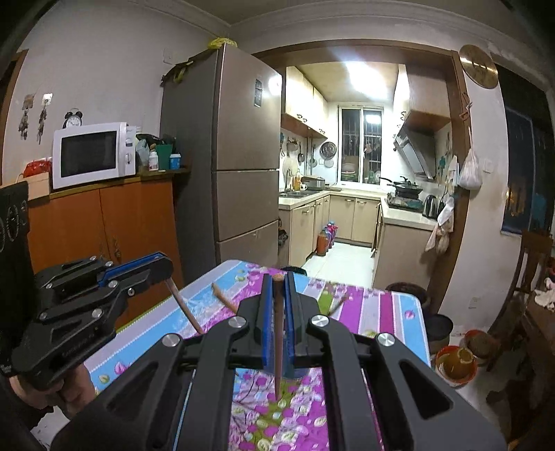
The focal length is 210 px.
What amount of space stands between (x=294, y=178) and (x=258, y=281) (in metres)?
2.477

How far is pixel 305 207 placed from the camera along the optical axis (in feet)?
7.105

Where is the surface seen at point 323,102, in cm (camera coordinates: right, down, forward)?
(69.5, -196.1, 282.8)

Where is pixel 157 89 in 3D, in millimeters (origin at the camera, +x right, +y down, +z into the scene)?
(-817, -948, 1033)

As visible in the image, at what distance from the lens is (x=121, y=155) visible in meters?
0.654

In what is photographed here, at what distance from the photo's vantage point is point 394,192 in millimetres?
2183

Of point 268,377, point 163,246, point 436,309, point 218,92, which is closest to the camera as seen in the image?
point 268,377

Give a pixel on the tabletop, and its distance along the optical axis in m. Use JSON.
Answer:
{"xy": [389, 312], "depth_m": 0.544}

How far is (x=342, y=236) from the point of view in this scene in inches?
125.50

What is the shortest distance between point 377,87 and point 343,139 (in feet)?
3.964

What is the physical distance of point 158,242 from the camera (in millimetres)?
967

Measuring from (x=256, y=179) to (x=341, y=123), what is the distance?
2805 mm

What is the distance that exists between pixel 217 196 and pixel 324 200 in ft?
6.877

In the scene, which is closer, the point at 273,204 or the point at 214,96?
the point at 214,96

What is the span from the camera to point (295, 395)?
1.040ft

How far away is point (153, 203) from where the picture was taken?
90.8 cm

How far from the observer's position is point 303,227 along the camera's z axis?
2.210 meters

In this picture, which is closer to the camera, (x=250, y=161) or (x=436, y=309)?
(x=250, y=161)
